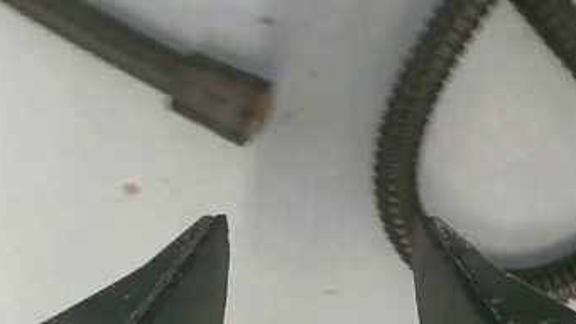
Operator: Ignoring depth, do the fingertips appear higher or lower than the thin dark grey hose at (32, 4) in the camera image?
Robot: Lower
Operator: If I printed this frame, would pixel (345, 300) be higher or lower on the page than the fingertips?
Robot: Lower
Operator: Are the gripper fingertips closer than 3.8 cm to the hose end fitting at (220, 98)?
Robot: No
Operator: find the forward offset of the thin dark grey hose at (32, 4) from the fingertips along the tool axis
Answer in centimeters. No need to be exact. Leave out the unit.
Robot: 8
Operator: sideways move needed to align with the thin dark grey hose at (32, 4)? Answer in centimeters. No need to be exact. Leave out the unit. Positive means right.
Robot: -9
